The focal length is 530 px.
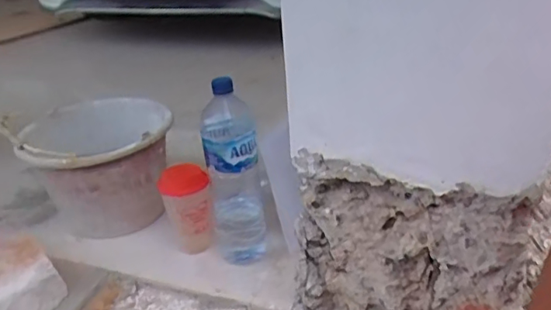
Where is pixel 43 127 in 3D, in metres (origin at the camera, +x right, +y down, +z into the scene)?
(-0.435, -0.052, 0.991)

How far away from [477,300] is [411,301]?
0.086 m

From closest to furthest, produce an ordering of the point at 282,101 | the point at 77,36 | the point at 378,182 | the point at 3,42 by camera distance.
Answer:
the point at 378,182, the point at 282,101, the point at 3,42, the point at 77,36

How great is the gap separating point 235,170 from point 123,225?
1.003 feet

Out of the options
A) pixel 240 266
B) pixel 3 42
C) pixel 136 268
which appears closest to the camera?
pixel 240 266

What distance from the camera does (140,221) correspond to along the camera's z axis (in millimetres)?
994

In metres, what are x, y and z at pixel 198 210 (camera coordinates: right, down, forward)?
(-0.127, 0.091, 0.869)

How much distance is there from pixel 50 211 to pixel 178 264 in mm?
276

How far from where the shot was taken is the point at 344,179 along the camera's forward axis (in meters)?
0.652

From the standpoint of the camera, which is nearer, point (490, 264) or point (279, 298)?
point (490, 264)

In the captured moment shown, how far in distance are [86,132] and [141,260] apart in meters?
0.271

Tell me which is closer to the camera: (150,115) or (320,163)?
(320,163)

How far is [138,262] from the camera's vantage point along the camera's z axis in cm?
100.9

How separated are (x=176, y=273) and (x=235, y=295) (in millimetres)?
271

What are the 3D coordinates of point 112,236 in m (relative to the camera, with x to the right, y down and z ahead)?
(-0.300, 0.150, 0.973)

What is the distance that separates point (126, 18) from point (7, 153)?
159.7 centimetres

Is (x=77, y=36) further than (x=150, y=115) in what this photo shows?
Yes

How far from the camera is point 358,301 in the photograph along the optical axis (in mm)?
745

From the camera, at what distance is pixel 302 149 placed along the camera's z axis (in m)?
0.648

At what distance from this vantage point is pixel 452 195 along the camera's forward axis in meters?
0.610

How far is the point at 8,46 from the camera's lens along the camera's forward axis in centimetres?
228.1

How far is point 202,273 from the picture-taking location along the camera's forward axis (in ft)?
2.801

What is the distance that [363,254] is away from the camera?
693 mm
